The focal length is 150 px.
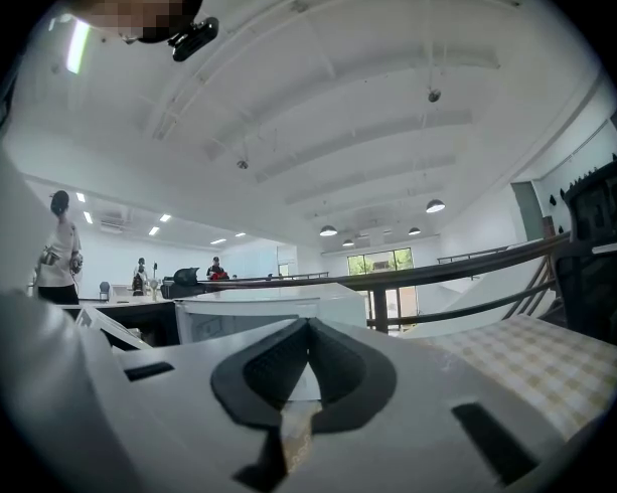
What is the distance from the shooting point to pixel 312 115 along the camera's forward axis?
222.8cm

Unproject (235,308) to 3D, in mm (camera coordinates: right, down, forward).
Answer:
(-156, 132, 291)

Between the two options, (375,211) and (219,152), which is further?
(375,211)

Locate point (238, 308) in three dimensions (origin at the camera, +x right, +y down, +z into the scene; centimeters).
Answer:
(-14.9, 13.2, 29.1)

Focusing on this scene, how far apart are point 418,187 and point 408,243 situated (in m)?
2.905

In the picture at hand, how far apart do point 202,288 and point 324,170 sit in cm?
388.7

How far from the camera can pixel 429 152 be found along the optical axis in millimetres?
2891

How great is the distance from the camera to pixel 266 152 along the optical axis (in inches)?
120.04

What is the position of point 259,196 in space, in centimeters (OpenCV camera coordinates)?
(-151.2, -152.9, 438.4)

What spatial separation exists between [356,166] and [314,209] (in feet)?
7.892

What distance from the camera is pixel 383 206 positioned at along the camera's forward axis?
5.374 m

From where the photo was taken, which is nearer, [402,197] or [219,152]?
[219,152]

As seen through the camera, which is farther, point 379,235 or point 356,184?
point 379,235

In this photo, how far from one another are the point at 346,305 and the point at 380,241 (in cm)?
674.2

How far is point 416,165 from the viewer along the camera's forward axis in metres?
3.424

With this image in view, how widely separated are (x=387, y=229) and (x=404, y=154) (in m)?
3.657

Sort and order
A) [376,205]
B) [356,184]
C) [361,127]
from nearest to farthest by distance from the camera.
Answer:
[361,127], [356,184], [376,205]

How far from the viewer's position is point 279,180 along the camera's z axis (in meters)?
4.102

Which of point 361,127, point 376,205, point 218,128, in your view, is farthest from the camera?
point 376,205

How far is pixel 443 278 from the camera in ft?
1.789

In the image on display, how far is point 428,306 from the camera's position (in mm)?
5363

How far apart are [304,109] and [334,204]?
3574 mm

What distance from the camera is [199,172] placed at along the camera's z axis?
271.1 cm
